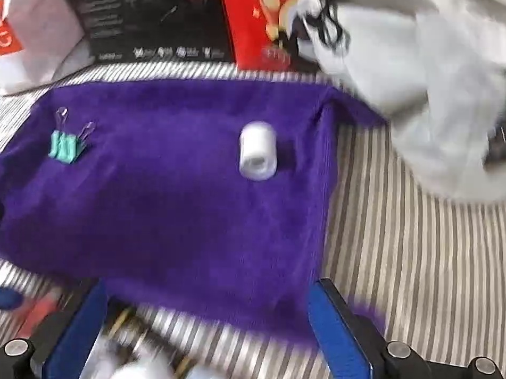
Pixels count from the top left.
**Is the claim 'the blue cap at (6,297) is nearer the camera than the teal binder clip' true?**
Yes

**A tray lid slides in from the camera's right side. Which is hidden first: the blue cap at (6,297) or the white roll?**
The white roll

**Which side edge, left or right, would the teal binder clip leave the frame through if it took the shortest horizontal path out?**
Left

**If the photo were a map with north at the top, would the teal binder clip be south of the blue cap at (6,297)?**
No

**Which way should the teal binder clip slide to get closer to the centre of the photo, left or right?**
Right

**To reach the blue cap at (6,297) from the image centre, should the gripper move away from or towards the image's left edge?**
Towards

